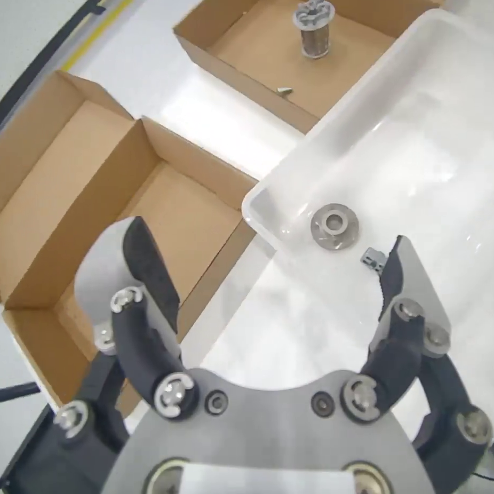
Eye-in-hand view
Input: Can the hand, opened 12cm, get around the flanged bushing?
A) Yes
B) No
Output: A
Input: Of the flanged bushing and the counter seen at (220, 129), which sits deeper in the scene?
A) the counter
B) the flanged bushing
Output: A
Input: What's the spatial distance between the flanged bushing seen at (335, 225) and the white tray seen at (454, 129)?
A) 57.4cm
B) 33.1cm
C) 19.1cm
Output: C
